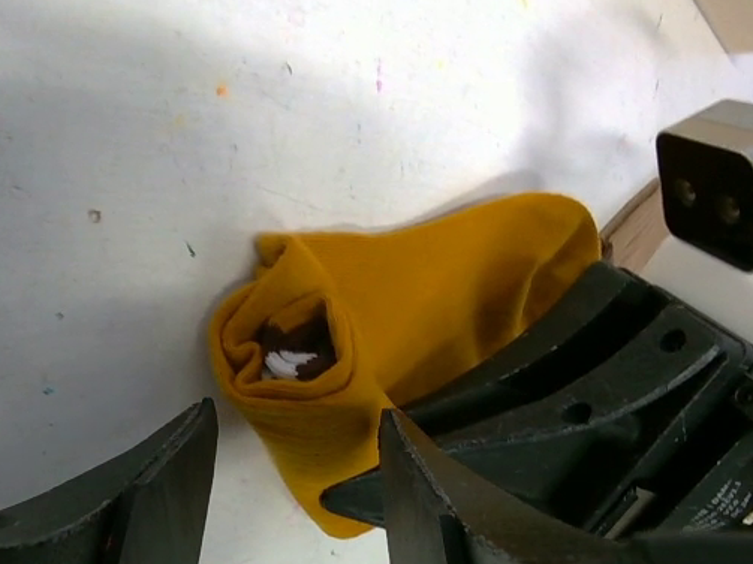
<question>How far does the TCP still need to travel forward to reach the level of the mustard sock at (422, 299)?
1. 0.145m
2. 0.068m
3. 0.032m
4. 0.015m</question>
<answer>2.</answer>
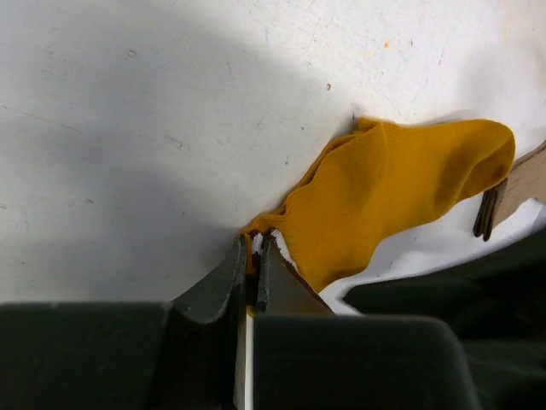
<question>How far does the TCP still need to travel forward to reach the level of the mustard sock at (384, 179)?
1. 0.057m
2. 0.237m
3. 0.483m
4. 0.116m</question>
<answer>1.</answer>
